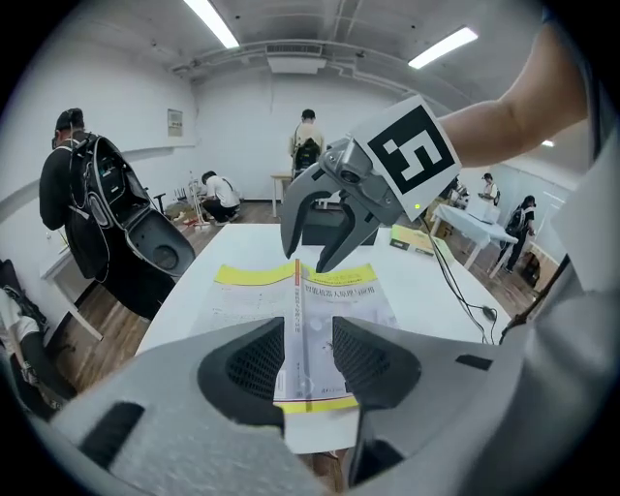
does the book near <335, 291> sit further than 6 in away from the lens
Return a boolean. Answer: true
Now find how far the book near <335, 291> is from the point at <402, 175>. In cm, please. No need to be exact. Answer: 25 cm
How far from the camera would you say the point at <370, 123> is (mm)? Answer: 87 mm
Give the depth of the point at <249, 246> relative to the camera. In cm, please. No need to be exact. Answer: 42 cm
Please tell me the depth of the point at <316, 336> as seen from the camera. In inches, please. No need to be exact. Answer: 8 in
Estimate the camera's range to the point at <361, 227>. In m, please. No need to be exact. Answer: 0.17 m
